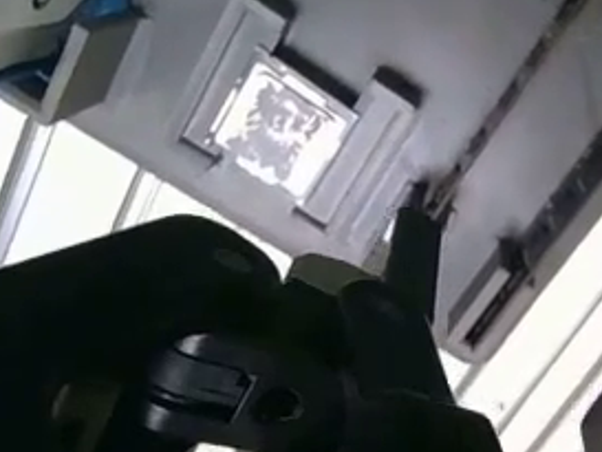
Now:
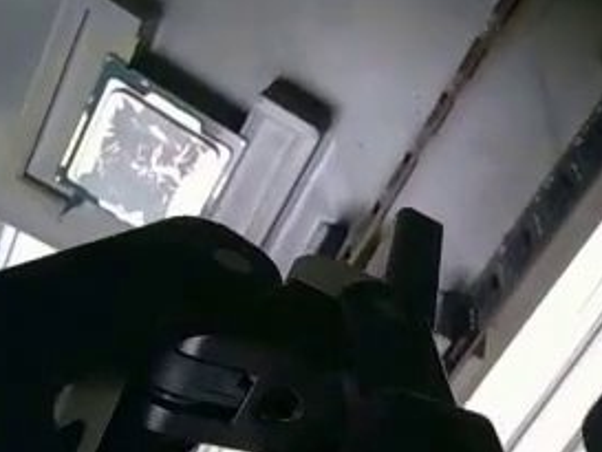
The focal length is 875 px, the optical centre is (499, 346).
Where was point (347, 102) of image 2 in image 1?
[433, 87]
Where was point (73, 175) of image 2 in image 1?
[220, 139]
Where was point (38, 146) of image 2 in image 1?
[194, 116]
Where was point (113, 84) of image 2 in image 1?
[258, 68]
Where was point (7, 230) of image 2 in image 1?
[151, 184]
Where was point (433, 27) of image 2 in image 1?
[504, 31]
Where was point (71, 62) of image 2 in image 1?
[227, 51]
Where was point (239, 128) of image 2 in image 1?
[353, 105]
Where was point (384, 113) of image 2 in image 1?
[464, 96]
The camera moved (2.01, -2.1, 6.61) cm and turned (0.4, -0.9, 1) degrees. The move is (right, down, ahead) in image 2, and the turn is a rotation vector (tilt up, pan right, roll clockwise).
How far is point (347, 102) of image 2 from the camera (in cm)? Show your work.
Same point in image 1: (433, 87)
Lens distortion: small
With the camera's turn undone = (433, 87) rotated by (-0.4, 0.9, -1) degrees = (442, 95)
Shift in x = 442 − 347 = 95 px
Pixels from centre = 442 − 499 = -57 px
Depth = (focal length × move right − pixels from centre × move ahead) / shift = (875 × 2.01 − (-57) × 6.61) / 95 = (1758.75 − (-376.77)) / 95 = 2135.52 / 95 = 22.5 cm
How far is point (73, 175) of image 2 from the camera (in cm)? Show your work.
Same point in image 1: (220, 139)
Lens distortion: small
With the camera's turn undone = (220, 139) rotated by (-0.4, 0.9, -1) degrees = (232, 151)
Shift in x = 232 − 73 = 159 px
Pixels from centre = 232 − 499 = -267 px
Depth = (focal length × move right − pixels from centre × move ahead) / shift = (875 × 2.01 − (-267) × 6.61) / 159 = (1758.75 − (-1764.87)) / 159 = 3523.62 / 159 = 22.2 cm
